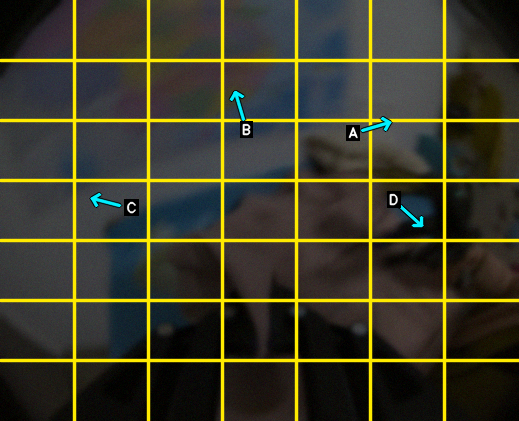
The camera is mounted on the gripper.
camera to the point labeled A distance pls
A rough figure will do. Around 0.63 metres.
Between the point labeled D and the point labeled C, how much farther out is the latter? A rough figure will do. Around 0.15 metres.
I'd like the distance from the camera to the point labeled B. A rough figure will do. Around 0.39 metres.
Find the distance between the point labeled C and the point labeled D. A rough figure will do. Around 0.68 metres.
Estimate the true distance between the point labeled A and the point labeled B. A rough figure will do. Around 0.65 metres.
